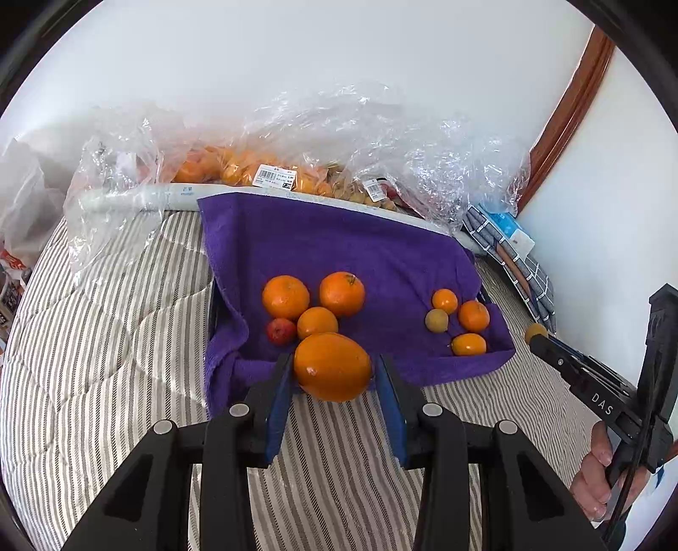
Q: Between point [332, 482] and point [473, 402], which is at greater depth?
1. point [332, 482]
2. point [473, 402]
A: 2.
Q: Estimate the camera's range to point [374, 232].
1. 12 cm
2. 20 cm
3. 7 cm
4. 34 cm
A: 4.
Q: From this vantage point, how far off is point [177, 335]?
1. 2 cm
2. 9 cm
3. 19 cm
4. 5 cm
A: 3.
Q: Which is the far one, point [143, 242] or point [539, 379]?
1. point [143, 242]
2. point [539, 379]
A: 2.
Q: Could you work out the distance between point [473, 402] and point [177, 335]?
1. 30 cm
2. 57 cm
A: 1.
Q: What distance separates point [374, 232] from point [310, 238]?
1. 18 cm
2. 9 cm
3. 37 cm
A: 2.
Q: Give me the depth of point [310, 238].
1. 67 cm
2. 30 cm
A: 2.
